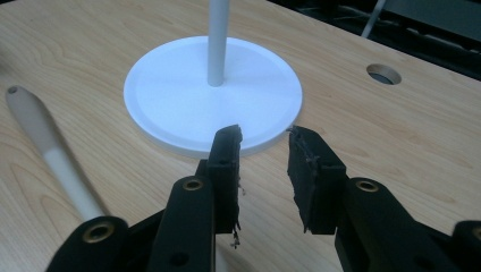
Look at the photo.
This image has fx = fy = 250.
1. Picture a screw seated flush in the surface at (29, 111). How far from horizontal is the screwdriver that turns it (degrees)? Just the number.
81
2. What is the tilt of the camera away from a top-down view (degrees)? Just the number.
40
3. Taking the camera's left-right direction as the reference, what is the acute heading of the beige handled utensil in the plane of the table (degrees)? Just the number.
44
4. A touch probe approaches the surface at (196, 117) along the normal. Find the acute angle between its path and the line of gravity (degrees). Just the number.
1
